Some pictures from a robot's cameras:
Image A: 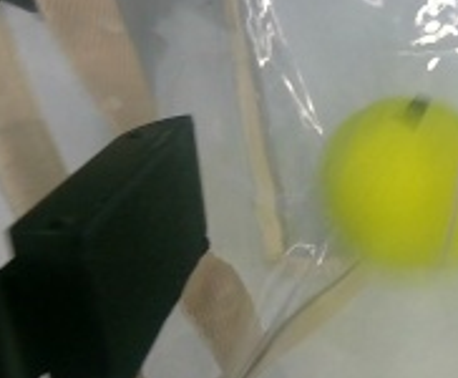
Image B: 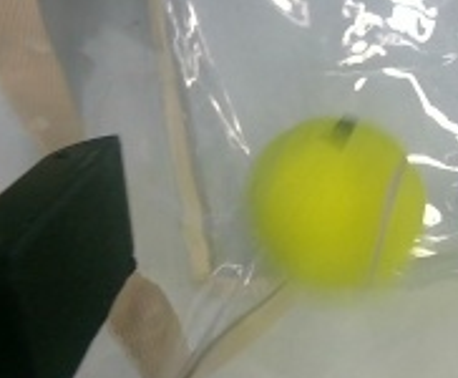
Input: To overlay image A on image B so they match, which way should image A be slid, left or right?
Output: left
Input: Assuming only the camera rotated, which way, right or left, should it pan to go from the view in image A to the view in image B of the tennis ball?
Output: right
